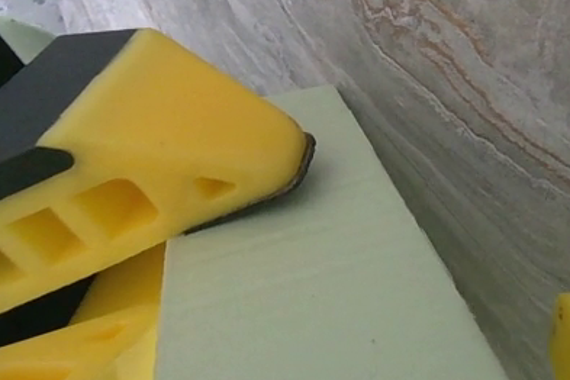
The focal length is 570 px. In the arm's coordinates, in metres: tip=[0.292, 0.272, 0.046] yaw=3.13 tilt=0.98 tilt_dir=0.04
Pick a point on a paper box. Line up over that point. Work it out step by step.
Paper box: at (316, 312)
Spot straight below the gripper: (507, 244)
Error right in the picture ~ 0.006 m (measured parallel to the ground, though from here the point appears left of the landing spot)
Error up in the picture ~ 0.015 m (measured parallel to the ground, though from here the point appears below the landing spot)
Picture right, in the arm's axes = (cos(yaw), sin(yaw)) = (cos(3.13), sin(3.13)) = (-1.000, 0.012)
Picture up, in the arm's axes = (-sin(yaw), cos(yaw)) = (-0.012, -1.000)
Move = error right * picture right + error up * picture up = 0.006 * (-1.000, 0.012) + 0.015 * (-0.012, -1.000) = (-0.006, -0.015) m
Goal = tip + move = (0.292, 0.272) + (-0.006, -0.015) = (0.286, 0.257) m
Length of the move = sqrt((-0.006)**2 + (-0.015)**2) = 0.016 m
Lined up already (within 0.02 m)? 0.016 < 0.02, so yes
